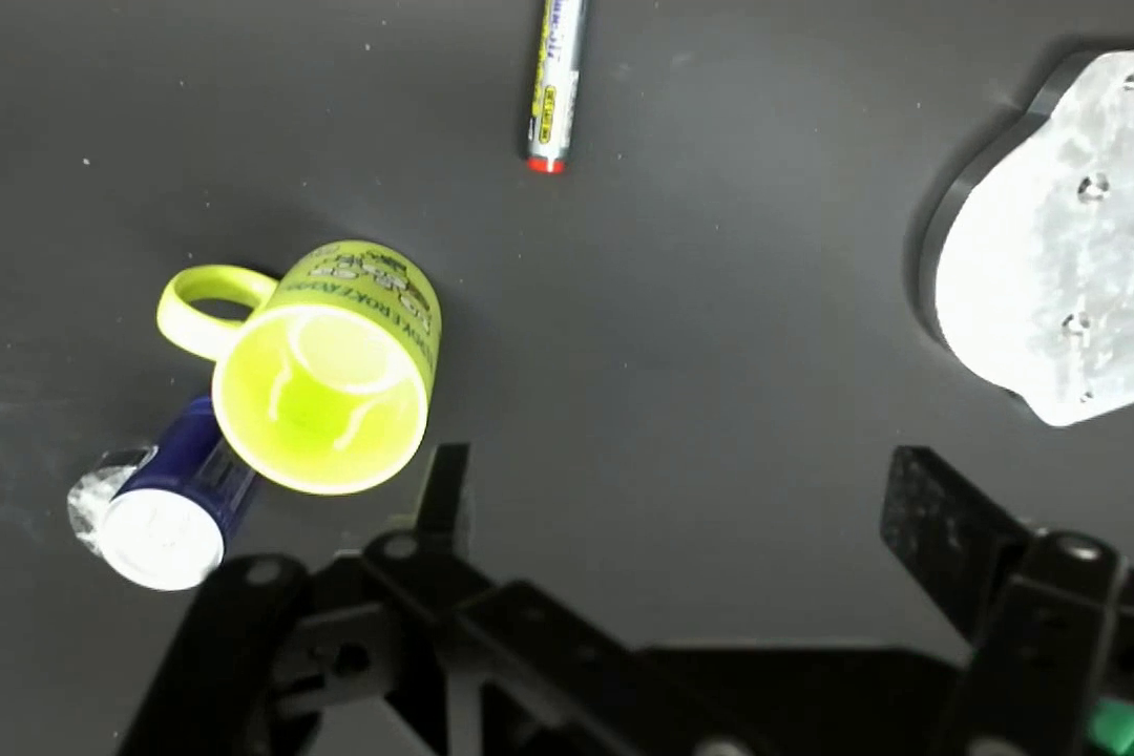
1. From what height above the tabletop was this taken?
The camera is 38.1 centimeters above the tabletop.
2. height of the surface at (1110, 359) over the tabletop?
The surface at (1110, 359) is 2.2 centimeters above the tabletop.
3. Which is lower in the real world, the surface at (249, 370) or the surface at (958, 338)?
The one that's lower is the surface at (958, 338).
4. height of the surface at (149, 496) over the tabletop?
Relative to the tabletop, the height of the surface at (149, 496) is 10.7 centimeters.
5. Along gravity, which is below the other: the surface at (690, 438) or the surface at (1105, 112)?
The one that's lower is the surface at (690, 438).
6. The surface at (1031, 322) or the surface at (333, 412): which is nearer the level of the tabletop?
Of the surface at (1031, 322) and the surface at (333, 412), the surface at (1031, 322) is lower.
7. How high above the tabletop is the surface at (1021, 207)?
The surface at (1021, 207) is 2.0 centimeters above the tabletop.
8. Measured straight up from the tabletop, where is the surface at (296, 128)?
Measured up from the tabletop, the surface at (296, 128) is at 0.0 centimeters.
